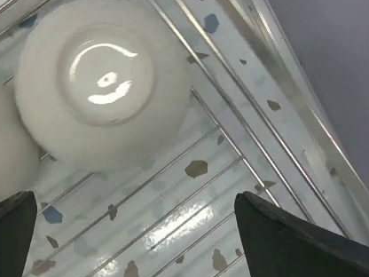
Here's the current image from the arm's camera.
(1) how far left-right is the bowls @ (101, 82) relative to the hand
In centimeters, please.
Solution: left by 1.7
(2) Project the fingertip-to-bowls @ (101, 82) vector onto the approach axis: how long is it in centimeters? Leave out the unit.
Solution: 6.7
